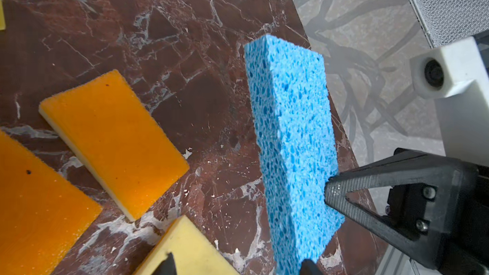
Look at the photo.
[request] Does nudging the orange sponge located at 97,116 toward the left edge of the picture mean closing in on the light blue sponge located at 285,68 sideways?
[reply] no
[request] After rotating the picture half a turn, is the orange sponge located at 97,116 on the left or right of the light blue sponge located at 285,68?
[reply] right
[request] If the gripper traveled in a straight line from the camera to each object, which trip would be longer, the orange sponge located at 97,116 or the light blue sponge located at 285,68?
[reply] the orange sponge
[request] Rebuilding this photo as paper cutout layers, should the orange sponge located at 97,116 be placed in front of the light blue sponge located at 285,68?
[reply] no
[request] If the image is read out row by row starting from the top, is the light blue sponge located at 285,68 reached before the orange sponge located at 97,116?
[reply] yes
